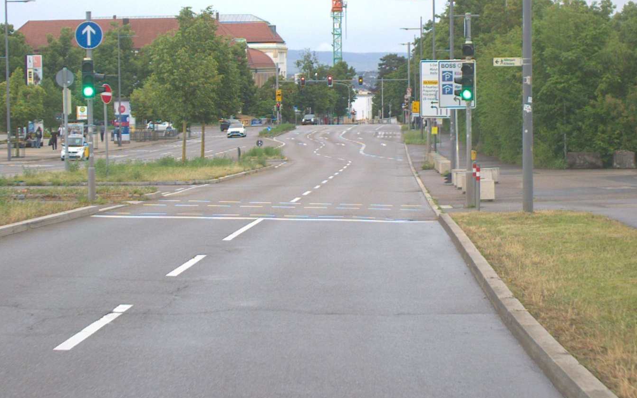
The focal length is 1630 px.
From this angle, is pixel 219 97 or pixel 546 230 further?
pixel 219 97

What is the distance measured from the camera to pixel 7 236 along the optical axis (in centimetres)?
2248

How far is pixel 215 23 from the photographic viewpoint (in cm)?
6761

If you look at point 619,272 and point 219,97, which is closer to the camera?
point 619,272

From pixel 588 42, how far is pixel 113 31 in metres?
38.1

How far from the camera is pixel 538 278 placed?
52.2 ft

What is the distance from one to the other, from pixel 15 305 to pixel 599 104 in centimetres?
5670

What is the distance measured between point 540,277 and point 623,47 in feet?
176

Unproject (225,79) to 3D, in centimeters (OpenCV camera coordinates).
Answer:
(-381, -487, 6663)

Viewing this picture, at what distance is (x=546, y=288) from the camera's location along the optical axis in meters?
14.9

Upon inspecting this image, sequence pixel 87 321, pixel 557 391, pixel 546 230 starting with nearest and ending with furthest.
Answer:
pixel 557 391 < pixel 87 321 < pixel 546 230

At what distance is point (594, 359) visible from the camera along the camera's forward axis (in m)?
10.5

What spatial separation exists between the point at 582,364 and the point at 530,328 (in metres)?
2.09

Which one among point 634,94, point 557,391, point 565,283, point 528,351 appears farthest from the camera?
point 634,94

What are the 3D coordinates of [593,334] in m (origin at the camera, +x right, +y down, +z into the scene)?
(1.97, 0.96, 11.77)

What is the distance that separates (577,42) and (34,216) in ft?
156

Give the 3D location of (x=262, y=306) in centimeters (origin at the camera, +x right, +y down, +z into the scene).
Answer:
(-48, 92, 1410)

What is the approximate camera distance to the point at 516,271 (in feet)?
54.7

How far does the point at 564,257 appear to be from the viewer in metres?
18.5

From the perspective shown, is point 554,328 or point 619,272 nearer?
point 554,328

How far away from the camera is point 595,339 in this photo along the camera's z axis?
1143cm

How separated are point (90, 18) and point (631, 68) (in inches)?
1480

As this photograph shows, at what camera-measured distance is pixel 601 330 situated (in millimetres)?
12016
